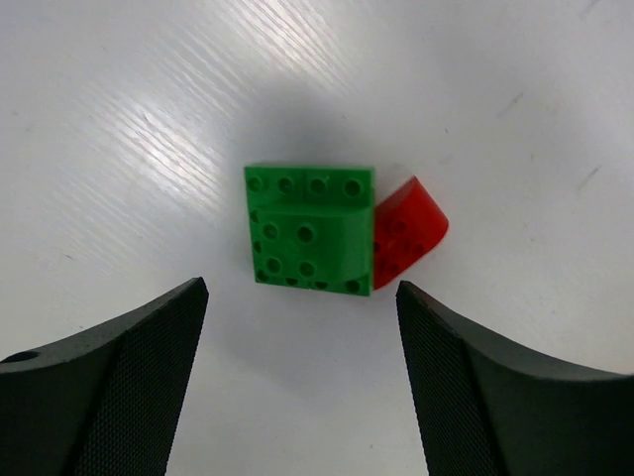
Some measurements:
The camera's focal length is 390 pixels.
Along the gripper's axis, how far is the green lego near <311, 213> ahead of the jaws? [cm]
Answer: Still 3.3 centimeters.
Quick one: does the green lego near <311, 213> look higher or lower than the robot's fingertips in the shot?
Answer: In the shot, the green lego near <311, 213> appears higher than the robot's fingertips.
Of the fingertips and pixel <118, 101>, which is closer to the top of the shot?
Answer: Pixel <118, 101> is closer to the top edge than the fingertips.
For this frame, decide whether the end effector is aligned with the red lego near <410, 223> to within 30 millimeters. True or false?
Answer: false
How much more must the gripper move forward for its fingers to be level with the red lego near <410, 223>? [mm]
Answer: Close to 43 millimeters.
